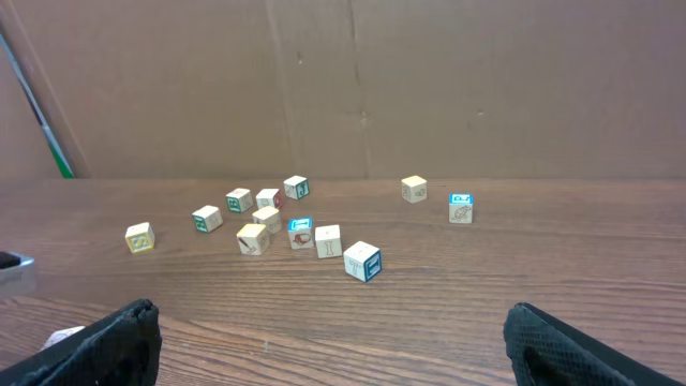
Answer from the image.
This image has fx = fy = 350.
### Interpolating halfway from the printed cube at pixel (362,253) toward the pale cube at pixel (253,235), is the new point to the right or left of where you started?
left

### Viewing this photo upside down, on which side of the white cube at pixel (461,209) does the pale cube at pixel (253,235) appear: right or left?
right

